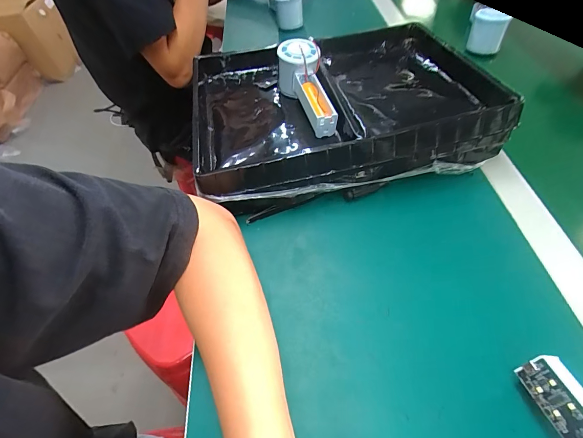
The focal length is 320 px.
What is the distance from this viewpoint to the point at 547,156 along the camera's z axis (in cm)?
129.3

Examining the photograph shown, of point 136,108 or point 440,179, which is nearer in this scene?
point 440,179

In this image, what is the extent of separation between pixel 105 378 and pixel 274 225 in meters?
0.918

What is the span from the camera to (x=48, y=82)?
7.356 ft

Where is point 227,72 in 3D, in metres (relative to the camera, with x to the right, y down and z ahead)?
(-0.105, -0.241, 0.532)

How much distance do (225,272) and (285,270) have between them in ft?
0.303

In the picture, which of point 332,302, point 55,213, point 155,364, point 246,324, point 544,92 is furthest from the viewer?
point 544,92

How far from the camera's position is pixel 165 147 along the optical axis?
870mm

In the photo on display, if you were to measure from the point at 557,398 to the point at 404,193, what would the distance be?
23.5cm

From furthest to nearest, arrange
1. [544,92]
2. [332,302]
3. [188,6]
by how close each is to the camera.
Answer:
[544,92], [188,6], [332,302]

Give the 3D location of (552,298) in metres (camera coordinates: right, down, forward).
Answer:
(0.247, 0.075, 0.305)

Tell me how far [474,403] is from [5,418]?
1.086 feet

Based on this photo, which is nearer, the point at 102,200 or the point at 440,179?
the point at 102,200

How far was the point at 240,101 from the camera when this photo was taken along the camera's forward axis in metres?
0.484

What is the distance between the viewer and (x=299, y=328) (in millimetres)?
306

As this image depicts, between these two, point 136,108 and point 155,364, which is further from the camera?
point 136,108

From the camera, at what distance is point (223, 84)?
522mm

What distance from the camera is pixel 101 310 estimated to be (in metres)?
0.241

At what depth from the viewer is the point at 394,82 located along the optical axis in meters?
0.455

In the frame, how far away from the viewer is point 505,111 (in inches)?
14.25

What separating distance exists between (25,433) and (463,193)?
0.457m

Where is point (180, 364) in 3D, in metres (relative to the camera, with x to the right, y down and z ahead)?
(-0.202, 0.263, 0.586)

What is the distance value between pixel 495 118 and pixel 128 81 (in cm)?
72.4
